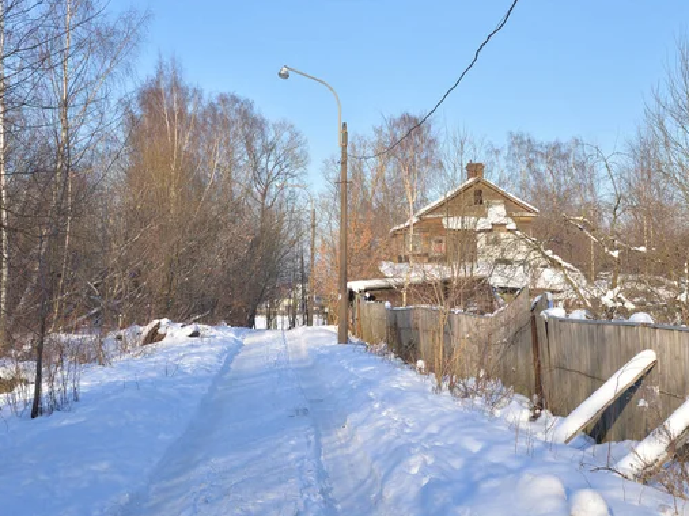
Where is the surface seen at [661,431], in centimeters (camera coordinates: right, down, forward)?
(266, 146, 503)

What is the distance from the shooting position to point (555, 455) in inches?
236

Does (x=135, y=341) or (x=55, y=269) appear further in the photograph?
(x=135, y=341)

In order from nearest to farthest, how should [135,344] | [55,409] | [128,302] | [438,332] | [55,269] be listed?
[55,409]
[55,269]
[438,332]
[135,344]
[128,302]

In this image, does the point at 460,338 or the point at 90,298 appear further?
the point at 90,298

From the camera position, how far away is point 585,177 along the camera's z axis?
16.7 m

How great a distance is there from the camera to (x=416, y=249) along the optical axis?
2347cm

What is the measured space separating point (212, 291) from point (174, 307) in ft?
14.1

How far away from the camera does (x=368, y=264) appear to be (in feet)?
140

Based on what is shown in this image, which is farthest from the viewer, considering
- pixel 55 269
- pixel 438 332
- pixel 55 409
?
pixel 438 332

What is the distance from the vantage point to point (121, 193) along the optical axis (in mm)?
23051

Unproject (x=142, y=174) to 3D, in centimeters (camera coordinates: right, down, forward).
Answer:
(-851, -352, 2603)

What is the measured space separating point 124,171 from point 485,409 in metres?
20.9

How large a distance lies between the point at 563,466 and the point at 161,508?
3503 millimetres

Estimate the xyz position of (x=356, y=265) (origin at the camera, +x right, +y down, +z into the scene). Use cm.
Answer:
(88, 53, 4344)

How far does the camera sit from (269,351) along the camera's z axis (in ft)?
63.9

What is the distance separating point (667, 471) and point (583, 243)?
12463 mm

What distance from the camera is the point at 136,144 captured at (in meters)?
24.8

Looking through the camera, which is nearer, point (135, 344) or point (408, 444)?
point (408, 444)

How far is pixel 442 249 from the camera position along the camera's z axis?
14077mm

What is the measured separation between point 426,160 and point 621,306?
20384 mm

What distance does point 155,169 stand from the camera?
27046mm

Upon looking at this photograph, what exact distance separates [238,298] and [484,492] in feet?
116
